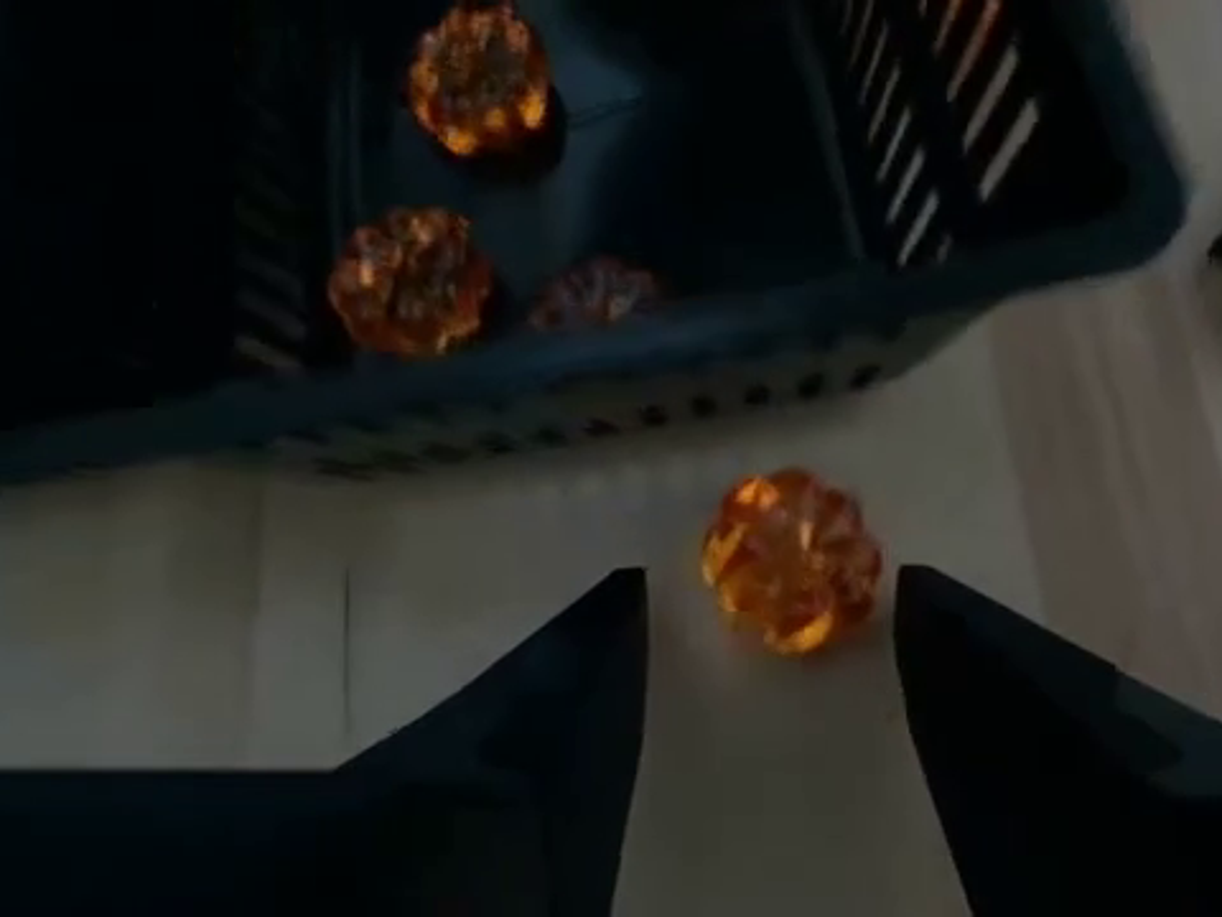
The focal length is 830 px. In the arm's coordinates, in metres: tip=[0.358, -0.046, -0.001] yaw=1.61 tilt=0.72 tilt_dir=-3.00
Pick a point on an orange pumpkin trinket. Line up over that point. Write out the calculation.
Orange pumpkin trinket: pixel (790, 554)
Going straight down, the gripper lands at: (768, 605)
Offset right in the image ≈ 0.003 m
Offset up in the image ≈ 0.005 m
Image right, in the arm's axes = (cos(yaw), sin(yaw)) = (cos(1.61), sin(1.61)) = (-0.039, 0.999)
Image up, in the arm's axes = (-sin(yaw), cos(yaw)) = (-0.999, -0.039)
Move = offset right * image right + offset up * image up = 0.003 * (-0.039, 0.999) + 0.005 * (-0.999, -0.039) = (-0.005, 0.003) m
New position = tip + move = (0.358, -0.046) + (-0.005, 0.003) = (0.353, -0.043) m
Length of the move = sqrt((-0.005)^2 + 0.003^2) = 0.006 m
Lined up before moving (within 0.02 m)? 0.006 < 0.02, so yes
